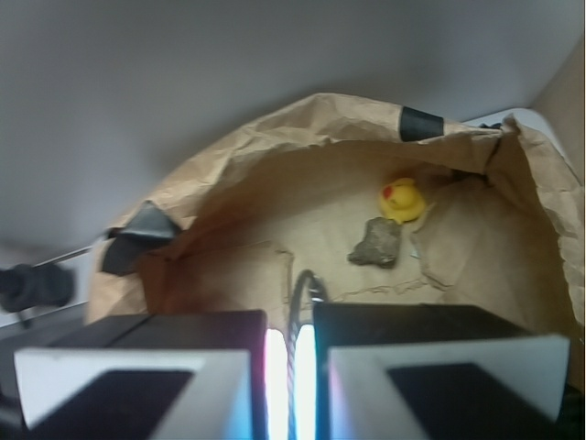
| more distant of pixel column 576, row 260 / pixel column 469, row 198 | Pixel column 469, row 198 |
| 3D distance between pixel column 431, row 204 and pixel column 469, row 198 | 1 in |
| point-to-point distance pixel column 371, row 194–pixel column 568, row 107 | 6 in |
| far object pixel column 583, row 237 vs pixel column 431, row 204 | Pixel column 431, row 204 |
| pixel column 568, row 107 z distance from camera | 8 in |
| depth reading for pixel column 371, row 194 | 9 in |
